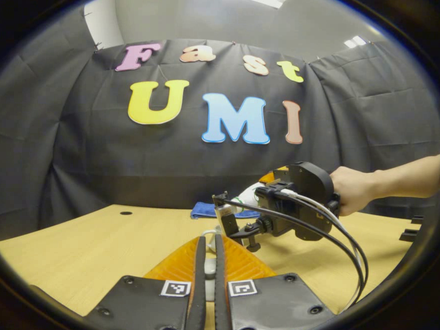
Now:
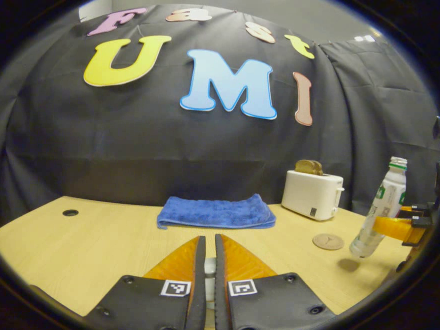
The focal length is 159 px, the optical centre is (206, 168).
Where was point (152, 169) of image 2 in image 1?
[185, 182]
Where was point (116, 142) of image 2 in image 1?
[160, 165]
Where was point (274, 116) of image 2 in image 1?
[268, 141]
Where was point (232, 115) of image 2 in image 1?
[237, 143]
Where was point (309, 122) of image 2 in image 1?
[299, 141]
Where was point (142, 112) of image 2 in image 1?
[177, 145]
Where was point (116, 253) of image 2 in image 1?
[167, 230]
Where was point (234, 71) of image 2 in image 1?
[237, 110]
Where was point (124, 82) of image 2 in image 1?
[162, 122]
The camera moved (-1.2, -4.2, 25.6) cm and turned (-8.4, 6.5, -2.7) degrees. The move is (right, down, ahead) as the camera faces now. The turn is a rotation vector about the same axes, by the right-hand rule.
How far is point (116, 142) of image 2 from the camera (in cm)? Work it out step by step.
In image 1: (160, 165)
Lens distortion: too large to triangulate
Depth by eye ≈ 45.3 cm
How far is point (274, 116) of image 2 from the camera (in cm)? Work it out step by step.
In image 1: (268, 141)
Lens distortion: too large to triangulate
Depth by eye ≈ 56.4 cm
